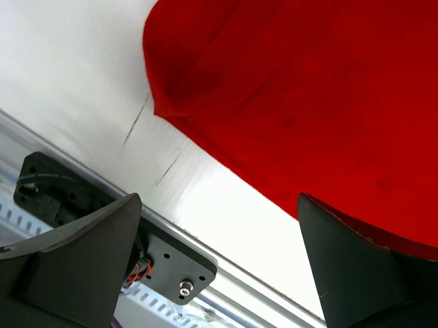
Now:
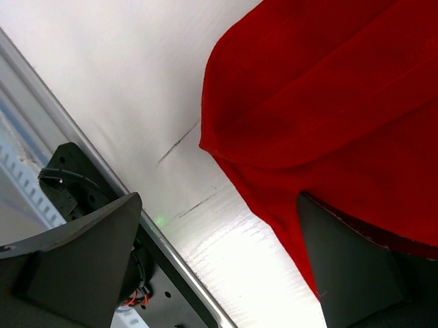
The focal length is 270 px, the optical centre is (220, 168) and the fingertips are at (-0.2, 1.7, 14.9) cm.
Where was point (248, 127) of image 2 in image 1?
[190, 86]
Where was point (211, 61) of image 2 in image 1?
[146, 38]
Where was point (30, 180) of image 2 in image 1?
[3, 203]
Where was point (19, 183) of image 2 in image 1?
out of view
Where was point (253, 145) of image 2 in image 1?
[198, 99]
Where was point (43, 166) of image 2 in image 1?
[15, 181]
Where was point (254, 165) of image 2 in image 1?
[203, 113]
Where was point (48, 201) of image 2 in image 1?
[28, 215]
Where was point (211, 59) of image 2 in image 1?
[145, 36]
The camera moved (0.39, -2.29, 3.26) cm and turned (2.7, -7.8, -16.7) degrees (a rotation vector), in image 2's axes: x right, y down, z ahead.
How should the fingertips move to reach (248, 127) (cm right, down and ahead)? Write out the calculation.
Match in image 1: (190, 86)
Lens distortion: small
With the camera's turn undone = (190, 86) rotated by (-2.7, 7.8, 16.7) degrees = (249, 100)
Parallax in y = 100 - 127 = -27 px
Pixels from centre = 100 - 168 = -68 px
Depth = (focal length · move down - pixels from centre · move ahead) / parallax = (270 · (-2.29) - (-68) · 3.26) / (-27) = (-618.3 - (-221.68)) / (-27) = -396.62 / (-27) = 14.7 cm
Right of the camera = (x - centre x) · depth / focal length = (248 - 220) · 14.7 / 270 = 1.5 cm
Down from the camera = (y - centre y) · depth / focal length = (127 - 168) · 14.7 / 270 = -2.2 cm
Offset = (right, down, depth) - fingertips = (1.5, -2.2, 14.7) - (-0.2, 1.7, 14.9) = (1.7, -3.9, -0.2) cm
Would closing now pinch that exact spot? no
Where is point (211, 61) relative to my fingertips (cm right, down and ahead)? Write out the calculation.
Match in image 1: (146, 38)
Lens distortion: small, but there's too little parallax to triangulate reliably
Depth ≈ 13.3 cm
Right of the camera = (x - centre x) · depth / focal length = (211 - 220) · 13.3 / 270 = -0.4 cm
Down from the camera = (y - centre y) · depth / focal length = (61 - 168) · 13.3 / 270 = -5.3 cm
Offset = (right, down, depth) - fingertips = (-0.4, -5.3, 13.3) - (-0.2, 1.7, 14.9) = (-0.2, -7.0, -1.6) cm
Would closing now pinch that exact spot? no
